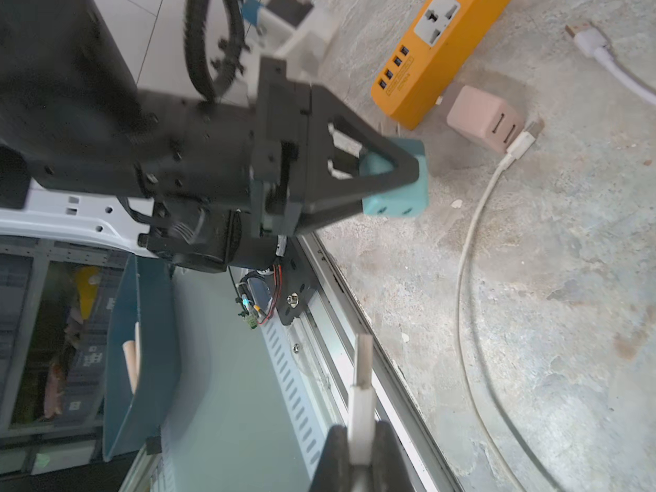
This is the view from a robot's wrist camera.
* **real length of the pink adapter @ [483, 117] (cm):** 5.0
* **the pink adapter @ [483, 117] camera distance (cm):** 23.2
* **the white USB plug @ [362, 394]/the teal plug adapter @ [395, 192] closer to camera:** white USB plug
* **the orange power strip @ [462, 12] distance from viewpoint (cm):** 27.1
